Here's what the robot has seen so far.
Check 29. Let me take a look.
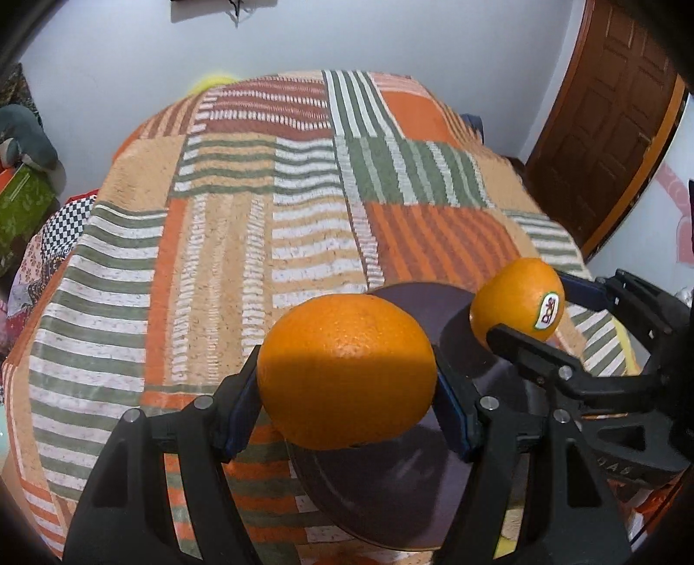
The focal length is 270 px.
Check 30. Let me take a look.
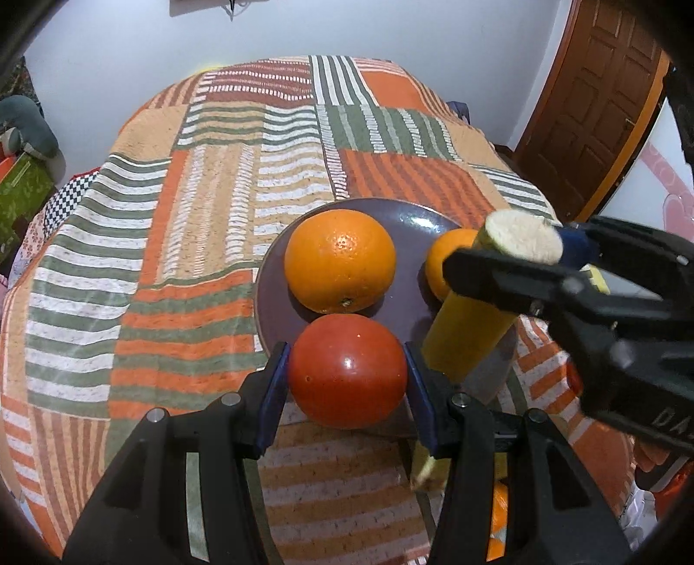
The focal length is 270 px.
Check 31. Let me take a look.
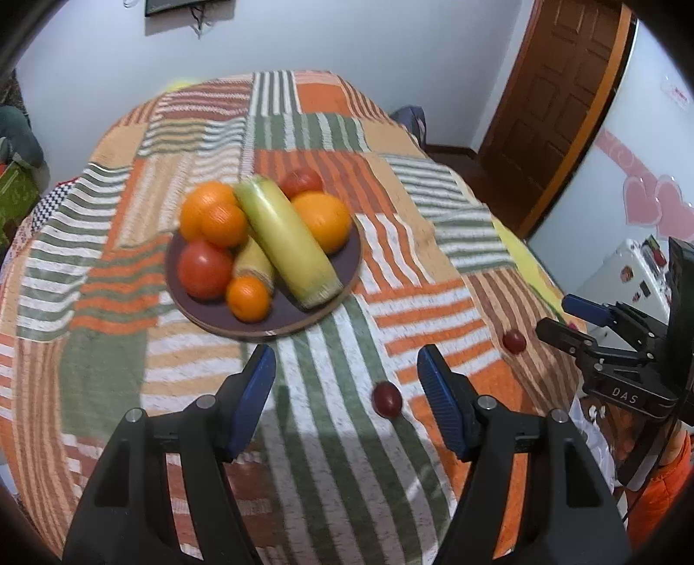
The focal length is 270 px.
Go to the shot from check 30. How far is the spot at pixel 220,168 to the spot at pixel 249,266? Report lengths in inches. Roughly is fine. 6
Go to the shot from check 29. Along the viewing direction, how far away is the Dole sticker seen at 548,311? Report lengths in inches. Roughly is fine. 4
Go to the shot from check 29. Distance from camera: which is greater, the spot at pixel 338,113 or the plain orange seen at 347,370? spot at pixel 338,113
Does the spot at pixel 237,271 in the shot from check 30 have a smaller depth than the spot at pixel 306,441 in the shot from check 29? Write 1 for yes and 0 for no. 0
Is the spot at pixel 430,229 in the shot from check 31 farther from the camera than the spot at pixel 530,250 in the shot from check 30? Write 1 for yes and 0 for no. 1
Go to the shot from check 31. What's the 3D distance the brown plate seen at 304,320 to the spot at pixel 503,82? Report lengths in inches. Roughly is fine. 90
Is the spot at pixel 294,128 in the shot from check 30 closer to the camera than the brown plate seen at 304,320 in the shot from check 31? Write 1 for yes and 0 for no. 0
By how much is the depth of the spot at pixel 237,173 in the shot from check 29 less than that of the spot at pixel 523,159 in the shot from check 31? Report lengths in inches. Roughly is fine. 50
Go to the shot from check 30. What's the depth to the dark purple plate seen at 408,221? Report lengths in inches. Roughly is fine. 9
